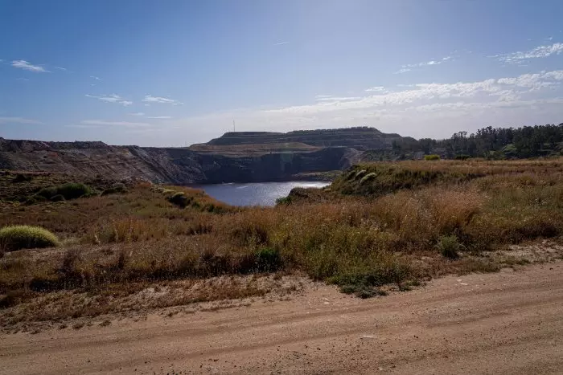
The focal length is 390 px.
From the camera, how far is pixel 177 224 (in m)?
12.2

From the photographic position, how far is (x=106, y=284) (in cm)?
610

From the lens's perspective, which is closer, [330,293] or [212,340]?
[212,340]

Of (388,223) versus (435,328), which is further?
(388,223)

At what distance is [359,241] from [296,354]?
12.7ft

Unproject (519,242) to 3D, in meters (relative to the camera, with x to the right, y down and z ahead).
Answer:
(4.92, 1.13, 8.01)

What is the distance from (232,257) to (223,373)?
3346mm

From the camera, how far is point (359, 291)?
5547 millimetres

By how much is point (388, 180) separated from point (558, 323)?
23.8 meters

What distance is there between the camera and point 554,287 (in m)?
5.57

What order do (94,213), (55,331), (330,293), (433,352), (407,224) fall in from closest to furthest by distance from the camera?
(433,352) < (55,331) < (330,293) < (407,224) < (94,213)

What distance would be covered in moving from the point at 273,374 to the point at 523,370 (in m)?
2.34

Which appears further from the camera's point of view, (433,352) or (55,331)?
(55,331)

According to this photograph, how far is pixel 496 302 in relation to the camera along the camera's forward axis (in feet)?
16.7

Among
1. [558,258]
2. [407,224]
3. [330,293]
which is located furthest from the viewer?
[407,224]

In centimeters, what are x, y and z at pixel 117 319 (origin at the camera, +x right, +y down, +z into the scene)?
(-208, 169, 492)

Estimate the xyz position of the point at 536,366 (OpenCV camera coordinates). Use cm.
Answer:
(241, 170, 367)

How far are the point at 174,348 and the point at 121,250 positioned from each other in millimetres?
3871

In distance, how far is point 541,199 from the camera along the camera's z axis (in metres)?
10.9

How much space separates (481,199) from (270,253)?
6.00 meters

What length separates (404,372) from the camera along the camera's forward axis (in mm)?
3605

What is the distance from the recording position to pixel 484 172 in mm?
21531

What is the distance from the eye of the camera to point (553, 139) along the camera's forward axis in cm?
6028
